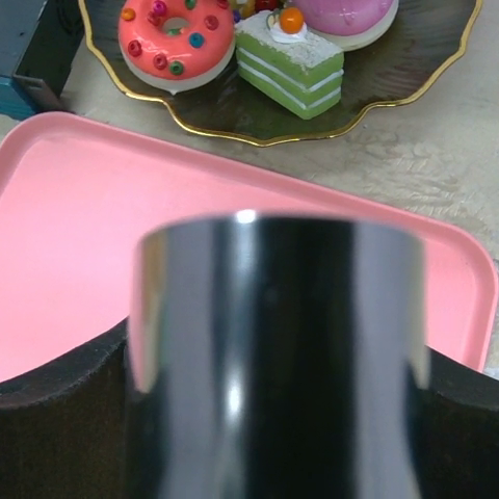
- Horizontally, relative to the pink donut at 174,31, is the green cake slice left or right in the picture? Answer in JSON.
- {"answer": "right"}
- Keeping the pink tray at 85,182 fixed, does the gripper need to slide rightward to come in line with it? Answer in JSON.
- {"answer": false}
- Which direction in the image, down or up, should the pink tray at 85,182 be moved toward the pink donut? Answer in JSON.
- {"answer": "up"}
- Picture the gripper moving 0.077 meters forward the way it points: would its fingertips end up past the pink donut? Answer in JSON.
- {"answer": false}
